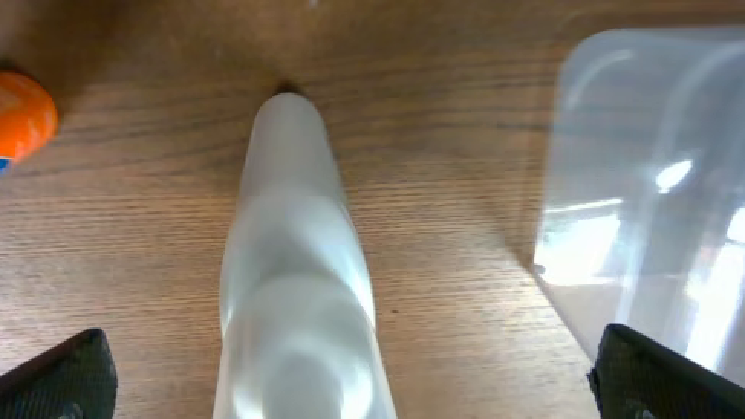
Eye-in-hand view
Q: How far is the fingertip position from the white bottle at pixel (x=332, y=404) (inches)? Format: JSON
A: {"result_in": 0.6}
